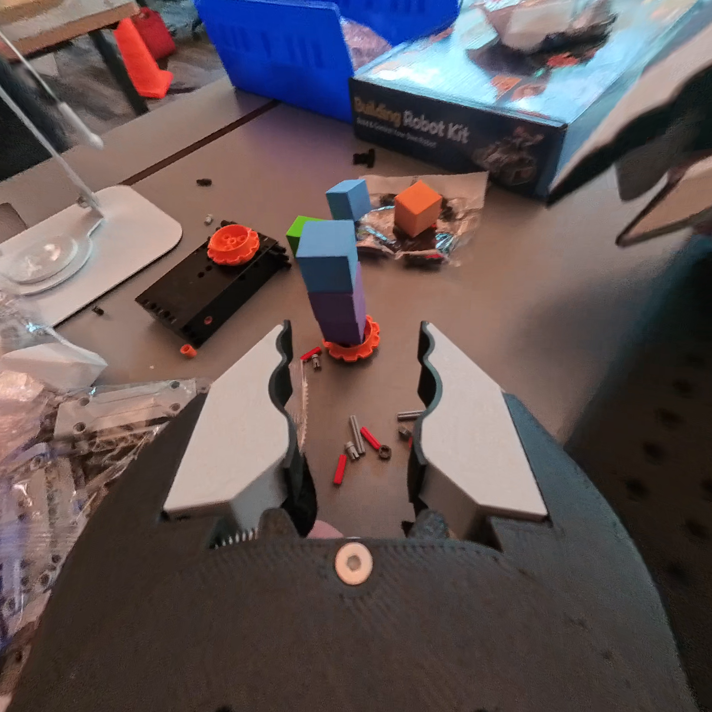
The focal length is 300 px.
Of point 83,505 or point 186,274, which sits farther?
point 186,274

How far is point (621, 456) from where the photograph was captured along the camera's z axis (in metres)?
0.143

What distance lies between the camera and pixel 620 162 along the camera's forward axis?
145 millimetres

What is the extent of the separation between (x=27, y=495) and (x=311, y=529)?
0.154 m

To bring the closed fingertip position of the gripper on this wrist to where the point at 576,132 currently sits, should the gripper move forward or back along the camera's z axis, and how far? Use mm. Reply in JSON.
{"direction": "forward", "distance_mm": 87}

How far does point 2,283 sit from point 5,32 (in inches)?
60.52

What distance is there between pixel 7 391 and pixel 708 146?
41.4cm

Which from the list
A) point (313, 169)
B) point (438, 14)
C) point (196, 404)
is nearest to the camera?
point (196, 404)

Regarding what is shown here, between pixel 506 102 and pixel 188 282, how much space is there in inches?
11.74

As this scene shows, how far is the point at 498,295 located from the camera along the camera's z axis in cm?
22.4

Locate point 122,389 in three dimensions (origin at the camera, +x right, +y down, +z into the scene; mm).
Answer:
(-144, 21, 185)

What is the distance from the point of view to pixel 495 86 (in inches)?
10.39

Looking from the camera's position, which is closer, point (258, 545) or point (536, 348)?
point (258, 545)

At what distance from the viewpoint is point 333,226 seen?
0.477 feet

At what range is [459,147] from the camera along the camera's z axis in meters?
0.283

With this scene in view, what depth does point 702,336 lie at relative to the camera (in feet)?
0.553

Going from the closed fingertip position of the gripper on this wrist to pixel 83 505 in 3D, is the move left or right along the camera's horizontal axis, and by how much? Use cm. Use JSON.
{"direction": "left", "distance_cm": 14.8}

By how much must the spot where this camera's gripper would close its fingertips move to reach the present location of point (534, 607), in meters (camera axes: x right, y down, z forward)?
(0.026, 0.053, -0.107)

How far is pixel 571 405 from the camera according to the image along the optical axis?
17.9 centimetres

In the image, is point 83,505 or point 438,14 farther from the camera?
point 438,14

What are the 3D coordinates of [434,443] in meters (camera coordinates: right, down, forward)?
(0.020, 0.022, 0.075)

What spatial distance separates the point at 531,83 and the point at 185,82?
347.2cm

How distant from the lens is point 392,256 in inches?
9.73

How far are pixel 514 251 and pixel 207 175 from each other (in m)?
0.348

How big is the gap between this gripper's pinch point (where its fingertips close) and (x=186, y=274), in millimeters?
164

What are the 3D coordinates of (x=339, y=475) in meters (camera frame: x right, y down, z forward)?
(-0.009, 0.067, 0.168)

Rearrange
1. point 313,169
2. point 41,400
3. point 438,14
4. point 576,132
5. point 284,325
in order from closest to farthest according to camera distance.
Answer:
point 284,325
point 41,400
point 576,132
point 313,169
point 438,14
